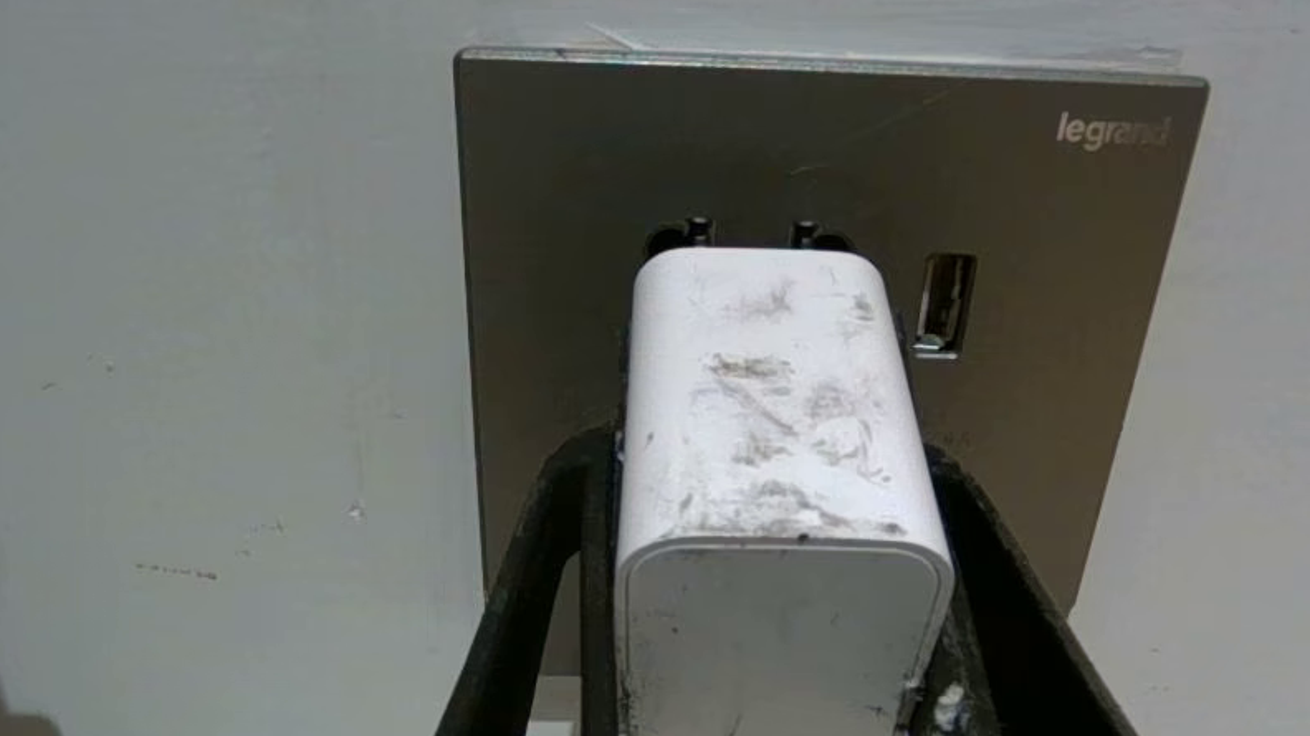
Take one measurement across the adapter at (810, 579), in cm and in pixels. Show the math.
True span ≈ 3.0 cm
Endpoints: (614, 579), (953, 579)
Apparent span = 953 − 614 = 339 px
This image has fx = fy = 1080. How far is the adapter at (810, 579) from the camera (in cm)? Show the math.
Depth = focal length × true span ÷ apparent span = 1080 × 3.0 ÷ 339 = 9.6 cm
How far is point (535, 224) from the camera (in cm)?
13.7
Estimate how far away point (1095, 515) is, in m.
0.156
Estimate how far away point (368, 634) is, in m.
0.182
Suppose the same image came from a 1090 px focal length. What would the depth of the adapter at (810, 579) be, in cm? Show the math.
Depth = focal length × true span ÷ apparent span = 1090 × 3.0 ÷ 339 = 9.6 cm
